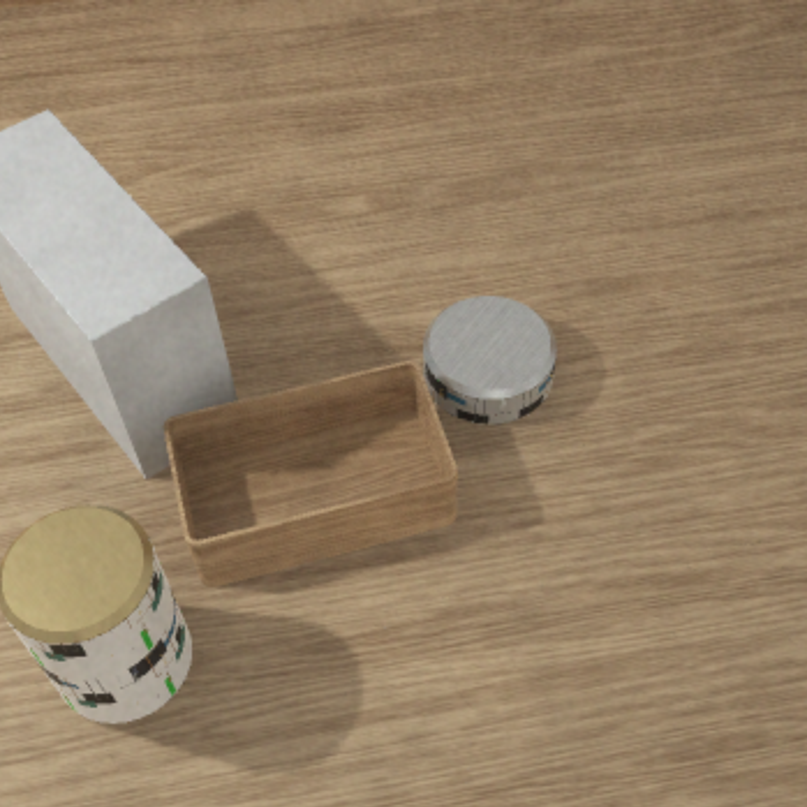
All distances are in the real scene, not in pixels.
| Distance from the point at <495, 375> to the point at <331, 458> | 114 millimetres |
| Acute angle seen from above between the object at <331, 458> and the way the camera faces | 77 deg |
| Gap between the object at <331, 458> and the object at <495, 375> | 12 millimetres |
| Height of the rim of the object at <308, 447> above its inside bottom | 48 millimetres |
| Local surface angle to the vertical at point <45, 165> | 90 deg |
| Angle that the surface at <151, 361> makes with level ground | 90 deg |
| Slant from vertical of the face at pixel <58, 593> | 90 deg |
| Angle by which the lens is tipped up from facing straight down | 36 deg |
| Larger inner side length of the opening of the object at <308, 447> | 150 millimetres |
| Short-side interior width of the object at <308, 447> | 85 millimetres |
